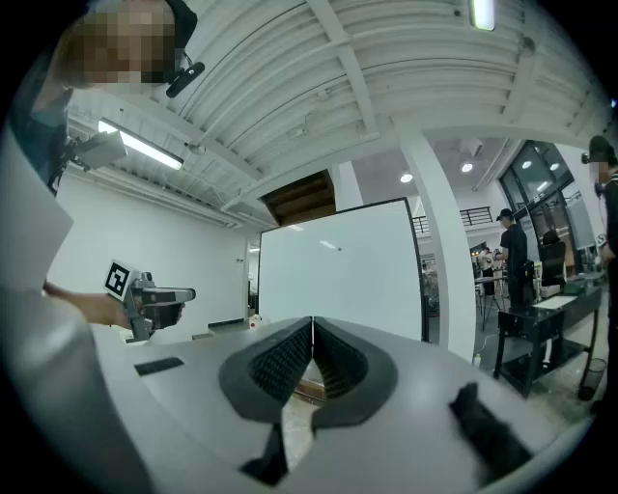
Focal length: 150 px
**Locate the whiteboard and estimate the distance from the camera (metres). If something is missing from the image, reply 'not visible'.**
(338, 281), 0.86 m

